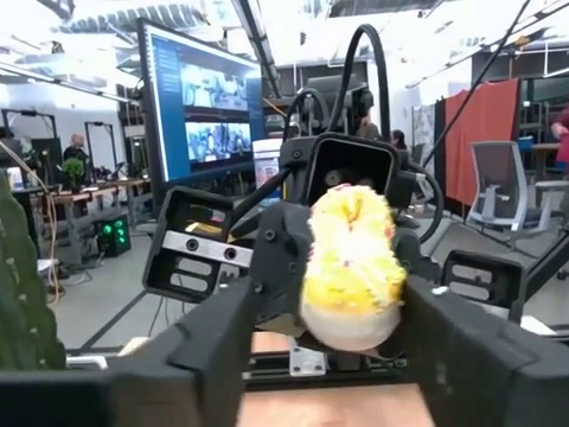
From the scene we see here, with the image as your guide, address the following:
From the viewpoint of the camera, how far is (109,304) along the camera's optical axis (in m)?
3.159

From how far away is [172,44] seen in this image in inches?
40.12

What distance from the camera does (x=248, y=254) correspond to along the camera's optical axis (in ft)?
0.648

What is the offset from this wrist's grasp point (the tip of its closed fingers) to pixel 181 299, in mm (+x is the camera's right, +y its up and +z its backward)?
(-65, -26, -95)

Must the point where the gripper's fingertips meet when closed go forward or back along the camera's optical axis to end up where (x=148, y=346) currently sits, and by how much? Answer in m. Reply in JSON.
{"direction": "back", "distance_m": 0.045}

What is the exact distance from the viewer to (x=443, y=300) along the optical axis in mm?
84

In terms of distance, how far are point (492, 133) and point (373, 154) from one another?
377.7 cm

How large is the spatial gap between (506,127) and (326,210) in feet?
12.046

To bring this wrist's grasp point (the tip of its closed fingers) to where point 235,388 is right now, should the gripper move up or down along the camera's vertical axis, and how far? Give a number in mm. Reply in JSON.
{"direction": "down", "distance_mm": 17}

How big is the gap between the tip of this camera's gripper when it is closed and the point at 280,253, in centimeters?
6.9

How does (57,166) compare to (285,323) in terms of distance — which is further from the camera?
(57,166)

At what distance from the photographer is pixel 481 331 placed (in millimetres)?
69

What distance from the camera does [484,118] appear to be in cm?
363.3

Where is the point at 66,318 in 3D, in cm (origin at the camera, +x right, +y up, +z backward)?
(-167.9, -81.0, -294.5)

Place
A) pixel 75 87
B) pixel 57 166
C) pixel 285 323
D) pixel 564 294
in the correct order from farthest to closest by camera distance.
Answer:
1. pixel 75 87
2. pixel 57 166
3. pixel 564 294
4. pixel 285 323

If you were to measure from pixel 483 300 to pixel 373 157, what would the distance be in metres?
0.094

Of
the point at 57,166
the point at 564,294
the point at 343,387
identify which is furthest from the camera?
the point at 57,166

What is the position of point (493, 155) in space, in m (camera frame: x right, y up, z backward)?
(1.600, 0.440, -2.916)

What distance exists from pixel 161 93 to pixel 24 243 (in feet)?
2.521

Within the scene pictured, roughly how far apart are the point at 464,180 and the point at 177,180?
3705 mm

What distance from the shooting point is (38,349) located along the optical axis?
0.307m

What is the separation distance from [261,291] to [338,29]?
225.81 inches

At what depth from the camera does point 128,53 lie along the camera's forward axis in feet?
17.713

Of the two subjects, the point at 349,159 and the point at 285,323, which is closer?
the point at 285,323

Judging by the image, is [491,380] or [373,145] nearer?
[491,380]

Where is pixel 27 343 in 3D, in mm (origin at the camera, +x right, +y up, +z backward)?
(-203, -103, -300)

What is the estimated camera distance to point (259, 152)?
3.635 ft
